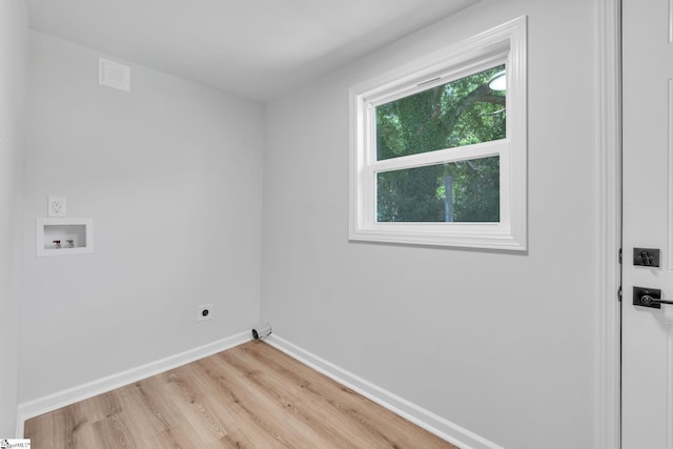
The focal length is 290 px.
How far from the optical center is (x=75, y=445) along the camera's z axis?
1.52 m

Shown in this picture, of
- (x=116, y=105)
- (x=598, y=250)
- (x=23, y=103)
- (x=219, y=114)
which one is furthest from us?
(x=219, y=114)

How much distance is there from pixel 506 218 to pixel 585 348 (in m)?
0.63

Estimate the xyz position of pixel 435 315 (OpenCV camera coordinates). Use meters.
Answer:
(0.56, 0.52, 1.66)

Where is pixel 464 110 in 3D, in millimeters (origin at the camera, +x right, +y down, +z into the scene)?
(722, -642, 1661)

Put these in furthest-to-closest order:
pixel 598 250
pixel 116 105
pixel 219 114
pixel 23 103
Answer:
pixel 219 114, pixel 116 105, pixel 23 103, pixel 598 250

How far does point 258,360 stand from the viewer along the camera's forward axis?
2436 mm

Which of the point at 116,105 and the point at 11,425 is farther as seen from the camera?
the point at 116,105

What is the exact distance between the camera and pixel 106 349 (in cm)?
202

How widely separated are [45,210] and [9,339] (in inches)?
34.9

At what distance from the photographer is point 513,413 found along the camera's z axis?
1.39 m

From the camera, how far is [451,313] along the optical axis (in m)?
1.60

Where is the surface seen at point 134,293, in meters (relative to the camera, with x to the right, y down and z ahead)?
(-1.47, 0.50, 2.14)

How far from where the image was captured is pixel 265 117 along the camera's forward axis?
2.87 metres

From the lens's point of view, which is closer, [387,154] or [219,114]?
[387,154]

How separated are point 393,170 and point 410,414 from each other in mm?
1510

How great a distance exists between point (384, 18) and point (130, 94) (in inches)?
70.8

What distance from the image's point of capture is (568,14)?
4.04ft

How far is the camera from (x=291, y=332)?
2574 millimetres

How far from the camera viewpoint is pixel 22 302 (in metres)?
1.70

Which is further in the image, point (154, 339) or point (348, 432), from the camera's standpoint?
point (154, 339)

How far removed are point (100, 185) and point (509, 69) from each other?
254cm

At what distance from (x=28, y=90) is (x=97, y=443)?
199cm
